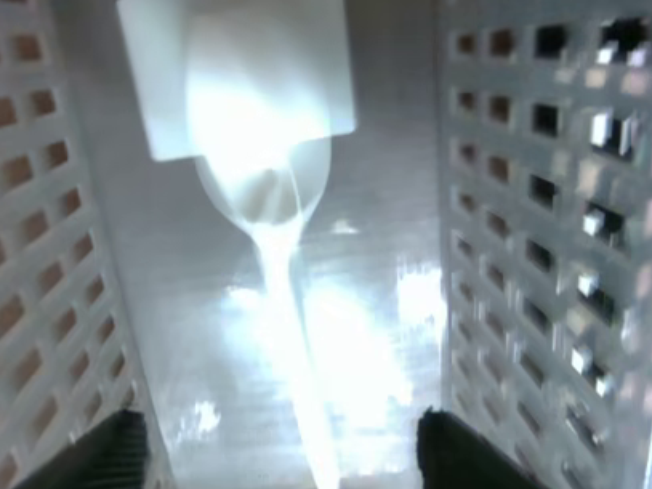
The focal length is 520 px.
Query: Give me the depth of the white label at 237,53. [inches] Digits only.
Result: 5.6
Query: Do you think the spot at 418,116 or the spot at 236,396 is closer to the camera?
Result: spot at 418,116
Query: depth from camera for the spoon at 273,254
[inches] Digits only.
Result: 6.5
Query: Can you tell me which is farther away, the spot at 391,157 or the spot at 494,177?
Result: spot at 391,157
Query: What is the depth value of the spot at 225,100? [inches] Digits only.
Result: 5.7
